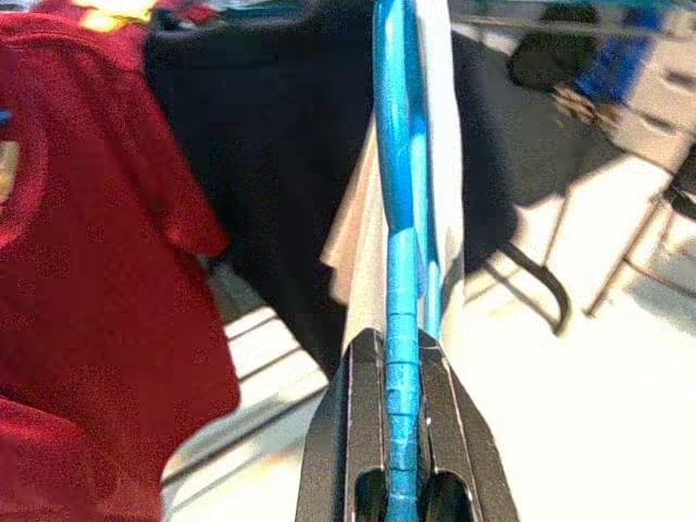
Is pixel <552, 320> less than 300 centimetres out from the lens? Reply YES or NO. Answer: YES
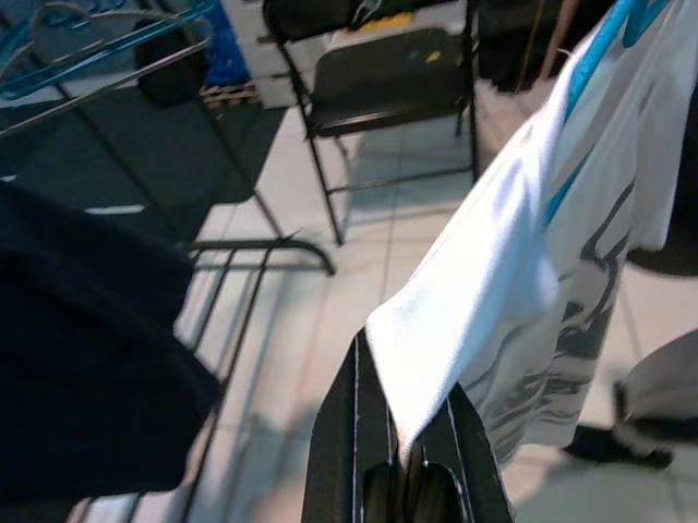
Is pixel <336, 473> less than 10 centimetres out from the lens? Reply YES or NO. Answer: YES
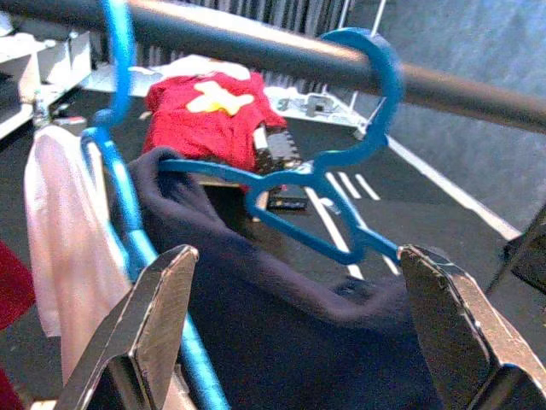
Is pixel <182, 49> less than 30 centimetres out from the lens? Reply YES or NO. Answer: YES
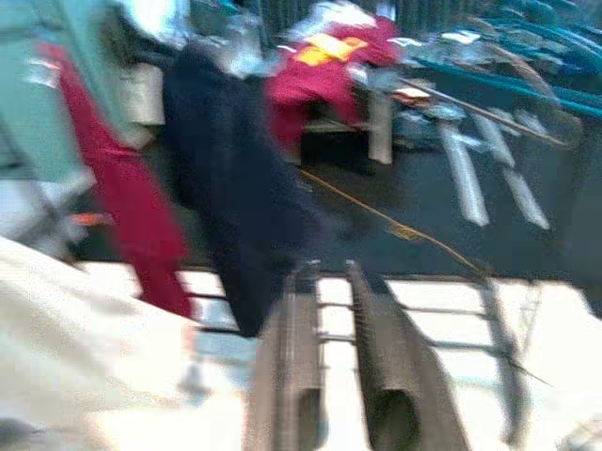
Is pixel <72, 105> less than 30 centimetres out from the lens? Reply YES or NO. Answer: NO
